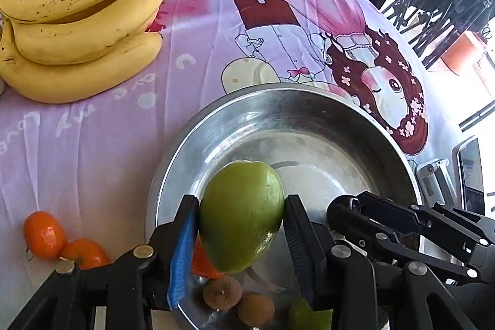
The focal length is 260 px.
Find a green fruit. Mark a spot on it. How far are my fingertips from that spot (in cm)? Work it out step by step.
Where the fingertips would meet: at (238, 203), depth ≈ 13.1 cm
Green fruit: at (243, 203), depth ≈ 10.7 cm
Ahead = object depth − fingertip depth = 10.7 − 13.1 = -2.4 cm
Right of the fingertips ≈ 0.2 cm
Down from the fingertips ≈ -0.6 cm
Distance = √(ahead² + right² + down²) = √((-2.4)² + 0.2² + (-0.6)²) = 2.5 cm
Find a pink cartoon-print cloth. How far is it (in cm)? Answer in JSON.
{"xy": [83, 162], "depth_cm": 18.7}
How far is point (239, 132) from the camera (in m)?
0.221
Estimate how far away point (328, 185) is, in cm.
22.6
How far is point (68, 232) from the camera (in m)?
0.160
